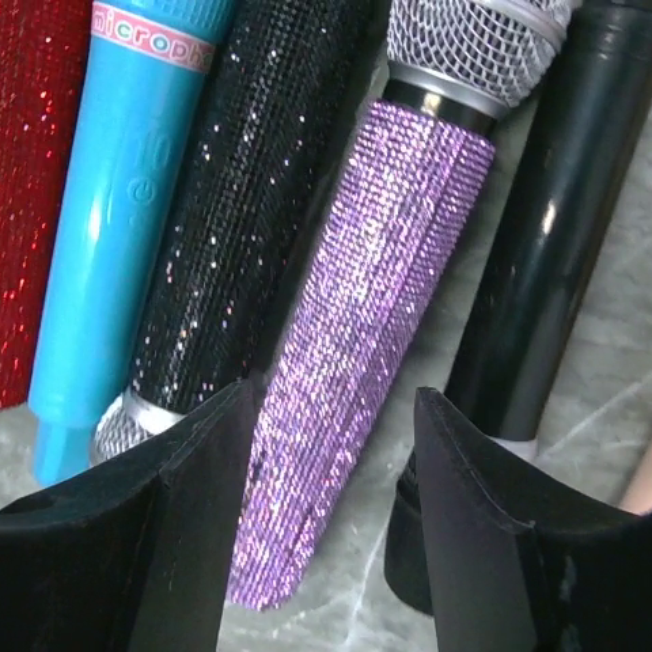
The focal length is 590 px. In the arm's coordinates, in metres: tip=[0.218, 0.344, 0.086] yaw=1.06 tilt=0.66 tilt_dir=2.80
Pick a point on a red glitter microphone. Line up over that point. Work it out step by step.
Red glitter microphone: pixel (18, 40)
Going straight down, the gripper lands at: (353, 354)
Offset right in the picture ≈ -0.102 m
Offset up in the picture ≈ 0.095 m
Picture right, in the arm's axes = (cos(yaw), sin(yaw)) = (cos(1.06), sin(1.06)) = (0.489, 0.872)
Picture up, in the arm's axes = (-sin(yaw), cos(yaw)) = (-0.872, 0.489)
Move = offset right × picture right + offset up × picture up = -0.102 × (0.489, 0.872) + 0.095 × (-0.872, 0.489) = (-0.133, -0.042) m
Goal = tip + move = (0.218, 0.344) + (-0.133, -0.042) = (0.085, 0.302) m
Length of the move = √((-0.133)² + (-0.042)²) = 0.139 m
Lined up before the move (within 0.02 m)? 0.139 ≥ 0.02, so no
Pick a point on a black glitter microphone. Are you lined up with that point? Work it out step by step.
Black glitter microphone: pixel (277, 91)
Going straight down, the gripper lands at: (353, 354)
Offset right in the picture ≈ -0.021 m
Offset up in the picture ≈ 0.079 m
Picture right, in the arm's axes = (cos(yaw), sin(yaw)) = (cos(1.06), sin(1.06)) = (0.489, 0.872)
Picture up, in the arm's axes = (-sin(yaw), cos(yaw)) = (-0.872, 0.489)
Move = offset right × picture right + offset up × picture up = -0.021 × (0.489, 0.872) + 0.079 × (-0.872, 0.489) = (-0.079, 0.020) m
Goal = tip + move = (0.218, 0.344) + (-0.079, 0.020) = (0.139, 0.364) m
Length of the move = √((-0.079)² + 0.020²) = 0.081 m
Lined up (within 0.02 m)? 0.081 ≥ 0.02, so no
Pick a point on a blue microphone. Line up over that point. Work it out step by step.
Blue microphone: pixel (158, 37)
Going straight down, the gripper lands at: (353, 354)
Offset right in the picture ≈ -0.055 m
Offset up in the picture ≈ 0.094 m
Picture right, in the arm's axes = (cos(yaw), sin(yaw)) = (cos(1.06), sin(1.06)) = (0.489, 0.872)
Picture up, in the arm's axes = (-sin(yaw), cos(yaw)) = (-0.872, 0.489)
Move = offset right × picture right + offset up × picture up = -0.055 × (0.489, 0.872) + 0.094 × (-0.872, 0.489) = (-0.109, -0.002) m
Goal = tip + move = (0.218, 0.344) + (-0.109, -0.002) = (0.109, 0.342) m
Length of the move = √((-0.109)² + (-0.002)²) = 0.109 m
Lined up before the move (within 0.02 m)? 0.109 ≥ 0.02, so no
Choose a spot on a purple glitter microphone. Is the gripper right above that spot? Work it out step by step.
Purple glitter microphone: pixel (473, 48)
Going straight down, the gripper lands at: (353, 354)
Offset right in the picture ≈ 0.033 m
Offset up in the picture ≈ 0.088 m
Picture right, in the arm's axes = (cos(yaw), sin(yaw)) = (cos(1.06), sin(1.06)) = (0.489, 0.872)
Picture up, in the arm's axes = (-sin(yaw), cos(yaw)) = (-0.872, 0.489)
Move = offset right × picture right + offset up × picture up = 0.033 × (0.489, 0.872) + 0.088 × (-0.872, 0.489) = (-0.061, 0.072) m
Goal = tip + move = (0.218, 0.344) + (-0.061, 0.072) = (0.157, 0.416) m
Length of the move = √((-0.061)² + 0.072²) = 0.094 m
Lined up (within 0.02 m)? 0.094 ≥ 0.02, so no
